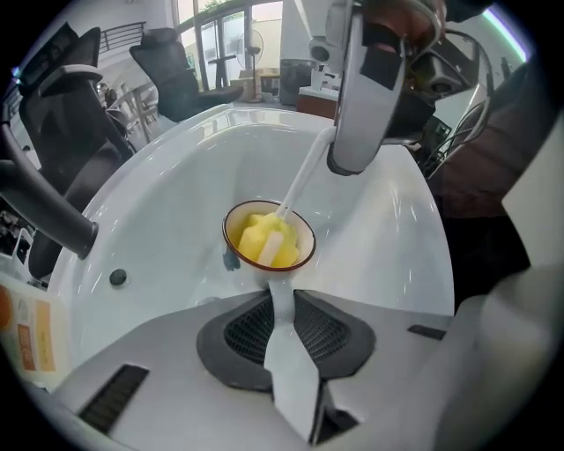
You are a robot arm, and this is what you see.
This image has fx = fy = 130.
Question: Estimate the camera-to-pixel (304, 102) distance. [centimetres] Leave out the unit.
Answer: 59.5

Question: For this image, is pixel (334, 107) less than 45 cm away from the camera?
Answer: Nope.

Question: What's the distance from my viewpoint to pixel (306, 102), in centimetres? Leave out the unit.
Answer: 59.3

